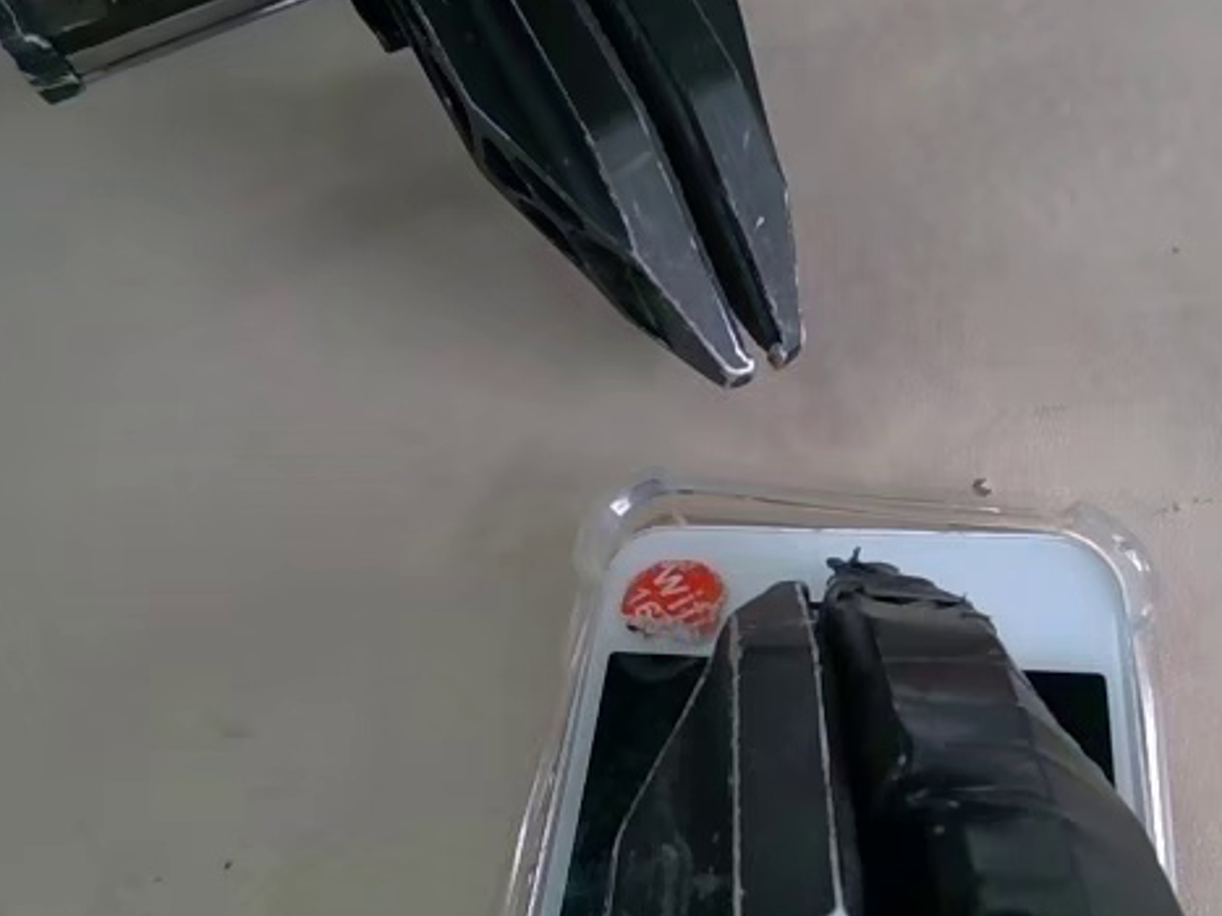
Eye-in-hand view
How far is the red sticker from where the picture was taken (inches)? Roughly is fine. Digits only. -> 4
